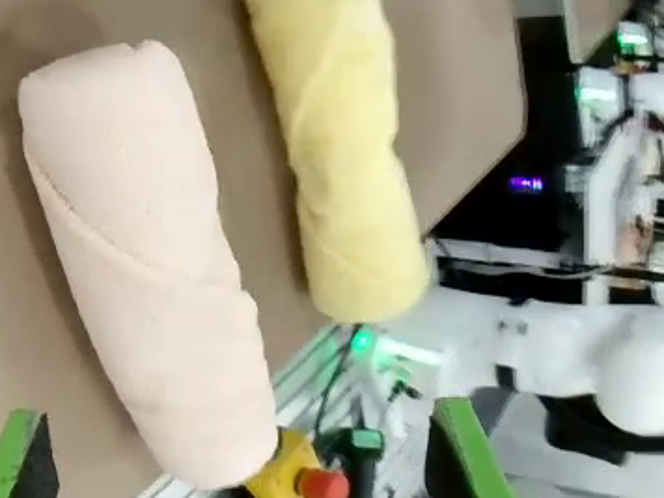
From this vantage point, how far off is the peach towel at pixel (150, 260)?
~0.263 meters.

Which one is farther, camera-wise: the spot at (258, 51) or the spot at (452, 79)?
The spot at (452, 79).

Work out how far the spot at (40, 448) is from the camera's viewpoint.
~0.124 meters.

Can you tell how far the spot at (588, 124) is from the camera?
~1.733 meters.

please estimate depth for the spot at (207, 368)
~0.298 meters.

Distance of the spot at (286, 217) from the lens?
~0.449 meters.

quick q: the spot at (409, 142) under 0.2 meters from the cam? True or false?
False.

